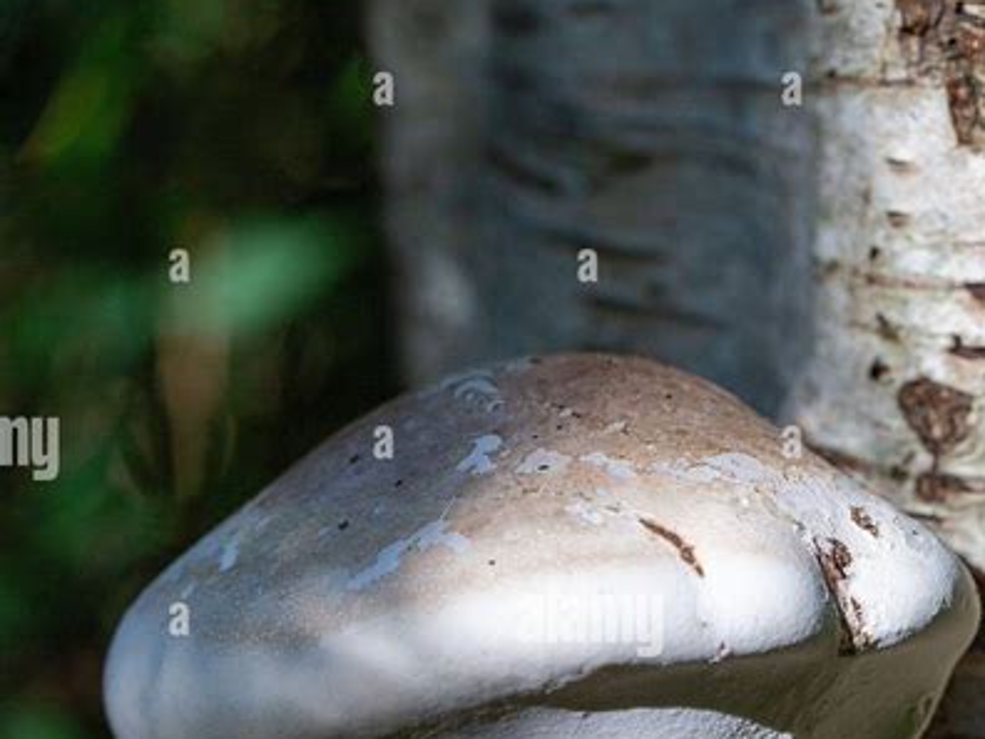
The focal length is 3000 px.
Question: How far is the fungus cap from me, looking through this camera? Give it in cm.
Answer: 48.5 centimeters

